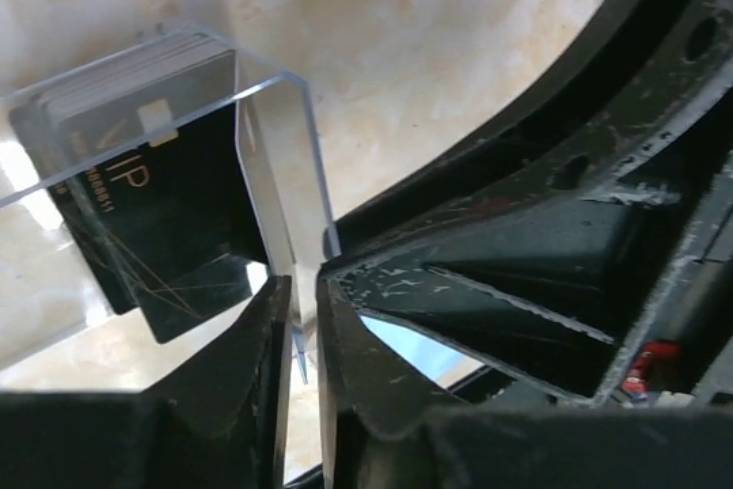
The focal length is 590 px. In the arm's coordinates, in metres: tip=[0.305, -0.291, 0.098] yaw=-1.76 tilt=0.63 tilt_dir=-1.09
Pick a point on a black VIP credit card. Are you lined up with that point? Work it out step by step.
Black VIP credit card: at (156, 212)
Spot straight below the gripper: (223, 216)
Error right in the image ≈ -0.021 m
Error up in the image ≈ 0.006 m
Image right, in the arm's axes = (cos(yaw), sin(yaw)) = (cos(-1.76), sin(-1.76)) = (-0.188, -0.982)
Image up, in the arm's axes = (-sin(yaw), cos(yaw)) = (0.982, -0.188)
Move = error right × image right + error up × image up = -0.021 × (-0.188, -0.982) + 0.006 × (0.982, -0.188) = (0.010, 0.019) m
New position = tip + move = (0.305, -0.291) + (0.010, 0.019) = (0.315, -0.272) m
Distance to move = √(0.010² + 0.019²) = 0.021 m
Lined up (within 0.02 m)? 0.021 ≥ 0.02, so no
